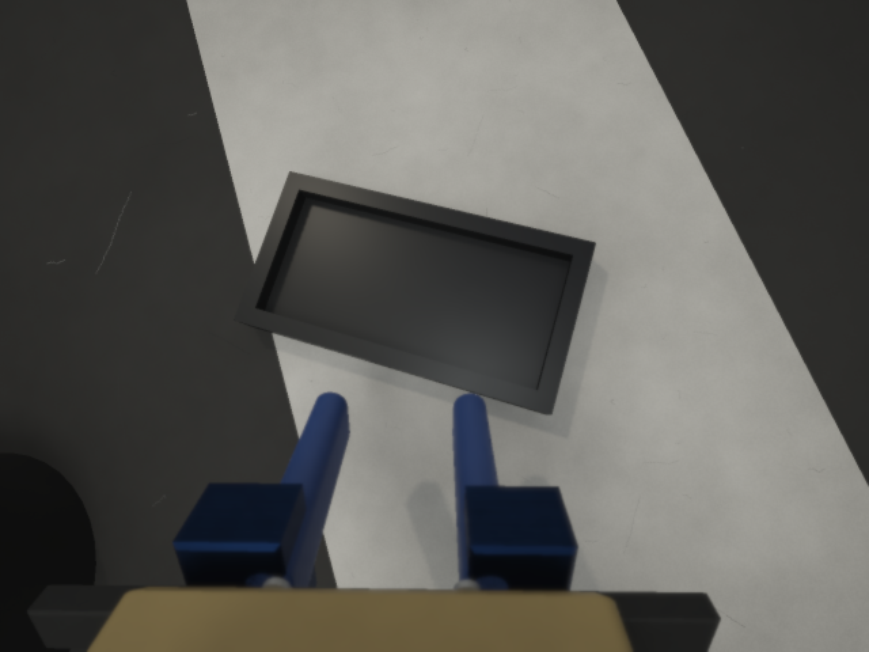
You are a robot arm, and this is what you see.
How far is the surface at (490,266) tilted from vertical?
about 90°
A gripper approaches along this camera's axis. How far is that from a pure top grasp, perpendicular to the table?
about 13°
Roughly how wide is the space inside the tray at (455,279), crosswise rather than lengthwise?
about 5.6 cm
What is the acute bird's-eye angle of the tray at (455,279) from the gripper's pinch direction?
about 16°
